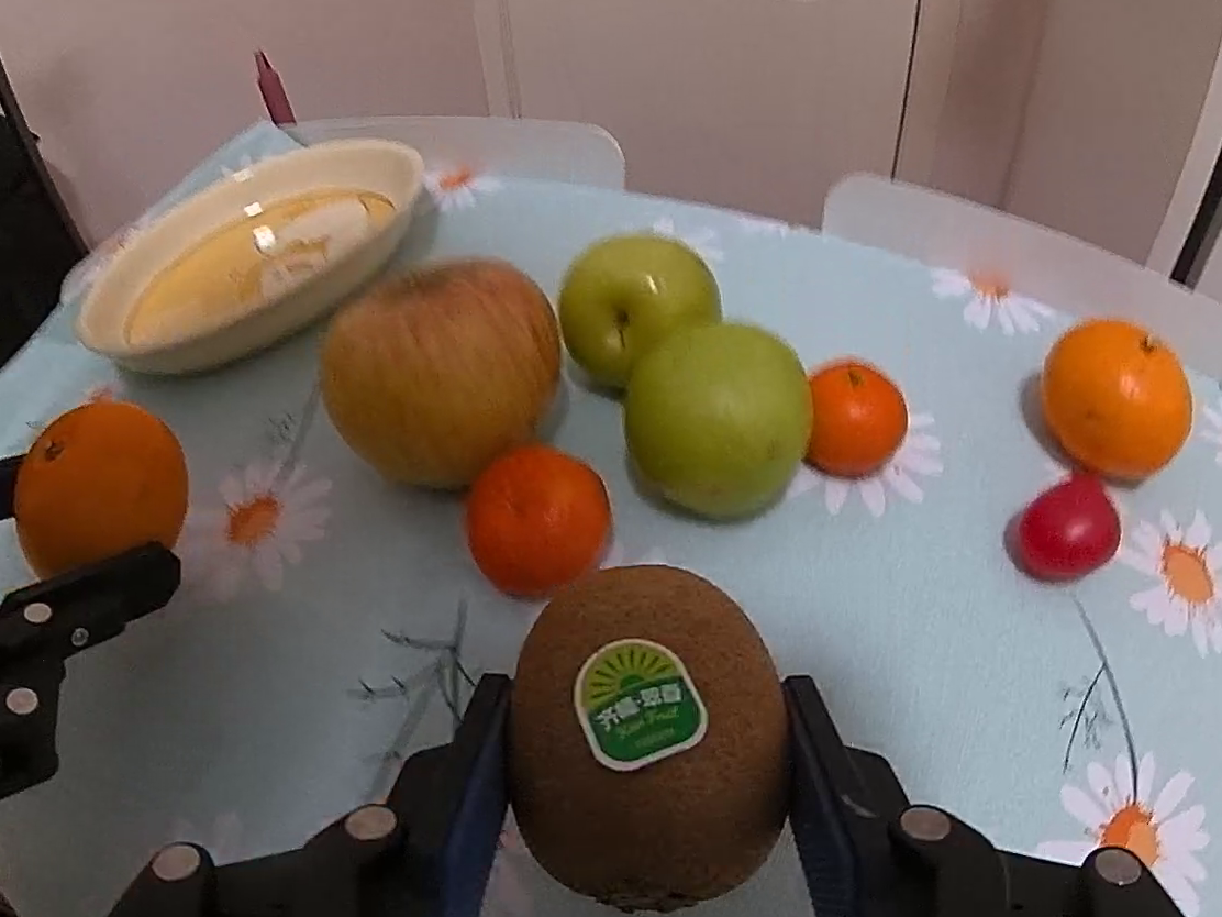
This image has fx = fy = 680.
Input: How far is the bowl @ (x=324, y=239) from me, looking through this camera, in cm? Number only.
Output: 30.8
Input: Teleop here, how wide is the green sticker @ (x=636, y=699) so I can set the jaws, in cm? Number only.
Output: 1.7
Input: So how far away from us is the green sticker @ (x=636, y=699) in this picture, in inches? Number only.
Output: 3.8
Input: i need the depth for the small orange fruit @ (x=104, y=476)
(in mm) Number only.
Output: 128
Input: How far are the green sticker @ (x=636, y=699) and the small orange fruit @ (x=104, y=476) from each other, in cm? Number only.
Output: 14.1
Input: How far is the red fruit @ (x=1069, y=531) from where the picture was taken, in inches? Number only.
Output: 6.6
